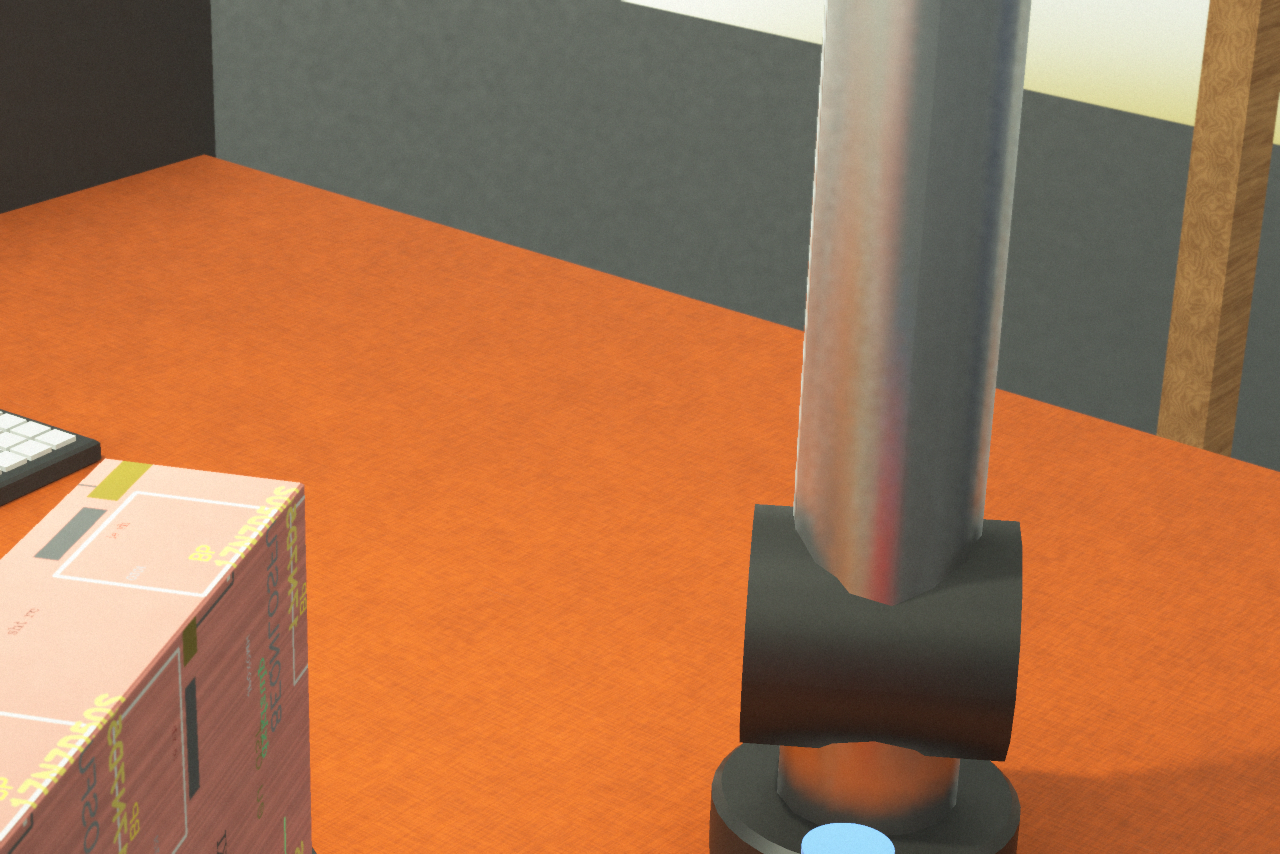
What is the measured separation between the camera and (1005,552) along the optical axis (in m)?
1.023

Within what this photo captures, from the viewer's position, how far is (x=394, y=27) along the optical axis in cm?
607.2

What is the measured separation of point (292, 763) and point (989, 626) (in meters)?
0.388

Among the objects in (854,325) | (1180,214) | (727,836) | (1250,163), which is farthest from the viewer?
(1180,214)

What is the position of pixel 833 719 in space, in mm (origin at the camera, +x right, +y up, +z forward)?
(77, -117, 1024)

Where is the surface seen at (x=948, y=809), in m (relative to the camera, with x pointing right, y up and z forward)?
(0.129, -0.160, 1.071)

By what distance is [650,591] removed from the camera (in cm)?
132.8

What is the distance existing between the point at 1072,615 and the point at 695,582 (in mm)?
195

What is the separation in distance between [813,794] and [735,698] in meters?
0.174

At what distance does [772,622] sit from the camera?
1.012 metres

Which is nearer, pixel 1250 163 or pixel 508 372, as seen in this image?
pixel 508 372

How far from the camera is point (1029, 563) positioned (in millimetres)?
1373

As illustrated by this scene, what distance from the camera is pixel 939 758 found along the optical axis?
3.446ft

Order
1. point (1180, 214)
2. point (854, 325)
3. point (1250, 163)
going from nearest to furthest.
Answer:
point (854, 325) → point (1250, 163) → point (1180, 214)

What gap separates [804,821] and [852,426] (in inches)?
7.05

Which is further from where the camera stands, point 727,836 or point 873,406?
point 727,836

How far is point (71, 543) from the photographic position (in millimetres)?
640

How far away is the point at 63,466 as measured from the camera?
1.428 m

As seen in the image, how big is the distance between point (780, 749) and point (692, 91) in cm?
465.6

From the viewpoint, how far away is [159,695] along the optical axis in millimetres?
591

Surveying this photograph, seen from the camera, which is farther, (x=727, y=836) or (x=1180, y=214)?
(x=1180, y=214)

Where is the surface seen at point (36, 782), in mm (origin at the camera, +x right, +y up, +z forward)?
(-126, -74, 536)

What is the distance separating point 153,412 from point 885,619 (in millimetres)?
646
